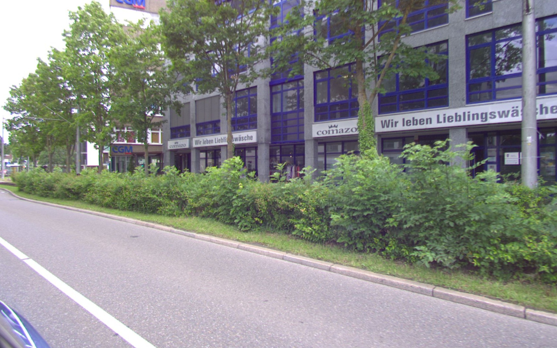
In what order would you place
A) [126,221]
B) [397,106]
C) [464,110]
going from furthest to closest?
[397,106], [464,110], [126,221]

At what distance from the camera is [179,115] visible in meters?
24.2

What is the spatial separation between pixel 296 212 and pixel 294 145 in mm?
15424

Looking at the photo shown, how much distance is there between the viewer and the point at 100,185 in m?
12.4

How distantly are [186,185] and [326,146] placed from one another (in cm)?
1259

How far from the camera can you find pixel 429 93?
1404 centimetres

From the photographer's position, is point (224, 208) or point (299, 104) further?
point (299, 104)

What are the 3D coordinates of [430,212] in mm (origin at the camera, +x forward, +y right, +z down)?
(4775, 2230, 544)

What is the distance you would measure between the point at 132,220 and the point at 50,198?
10132 mm

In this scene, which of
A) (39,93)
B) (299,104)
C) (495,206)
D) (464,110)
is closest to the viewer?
(495,206)

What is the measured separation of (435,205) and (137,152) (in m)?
37.7

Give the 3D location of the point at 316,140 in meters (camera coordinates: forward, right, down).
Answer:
(18.09, 2.11, -1.80)

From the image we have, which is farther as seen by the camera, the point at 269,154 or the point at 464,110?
the point at 269,154

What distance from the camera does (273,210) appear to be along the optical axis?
719 centimetres

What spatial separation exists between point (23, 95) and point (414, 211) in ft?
144

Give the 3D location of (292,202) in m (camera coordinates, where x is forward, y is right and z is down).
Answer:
(6.57, 0.29, 0.56)

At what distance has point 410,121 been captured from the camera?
1425 cm

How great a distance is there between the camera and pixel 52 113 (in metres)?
31.6

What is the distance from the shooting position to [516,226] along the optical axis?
13.5 ft

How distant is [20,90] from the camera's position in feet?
118

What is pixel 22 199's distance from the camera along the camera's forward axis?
18.4 meters

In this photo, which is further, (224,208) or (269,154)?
(269,154)

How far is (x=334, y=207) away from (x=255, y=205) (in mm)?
2124
